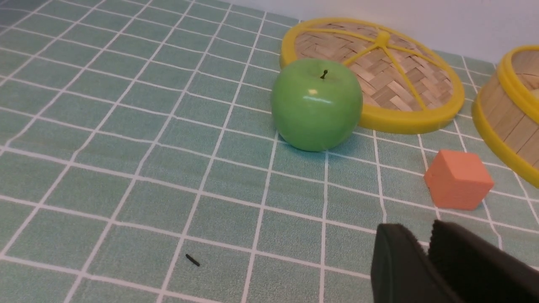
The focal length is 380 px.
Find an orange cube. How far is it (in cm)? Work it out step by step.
Position in the image: (457, 179)
Opposite edges: (455, 209), (462, 151)
Span in pixels = √((462 - 455)² + (209 - 151)²) = 58 px
Real span ≈ 4.9 cm
Depth = focal length · real span / span in pixels = 380 · 4.9 / 58 = 32.1 cm
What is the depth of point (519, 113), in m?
0.367
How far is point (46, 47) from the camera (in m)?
0.368
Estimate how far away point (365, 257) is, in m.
0.271
